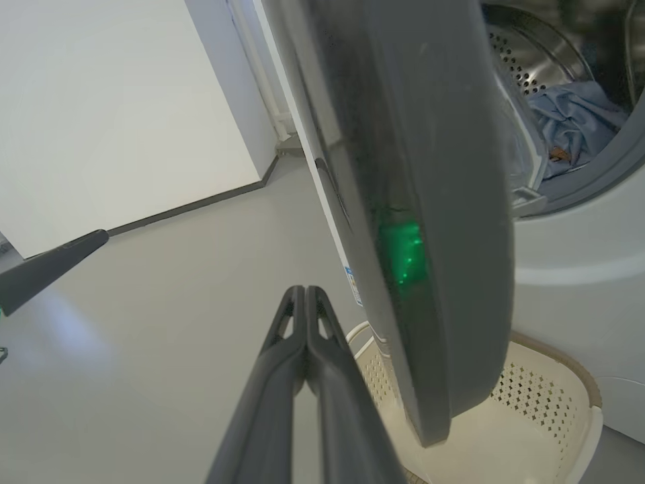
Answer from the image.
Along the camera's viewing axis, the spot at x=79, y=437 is 0.6 m out.
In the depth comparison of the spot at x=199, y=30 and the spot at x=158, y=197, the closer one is the spot at x=199, y=30.
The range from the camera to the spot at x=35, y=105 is 1.5 m.
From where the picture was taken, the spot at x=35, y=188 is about 1.7 m away.
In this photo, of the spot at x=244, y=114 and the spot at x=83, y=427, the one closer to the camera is the spot at x=83, y=427.
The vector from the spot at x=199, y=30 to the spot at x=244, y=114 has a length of 0.4 m.
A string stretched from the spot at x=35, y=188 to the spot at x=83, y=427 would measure 1.7 m.
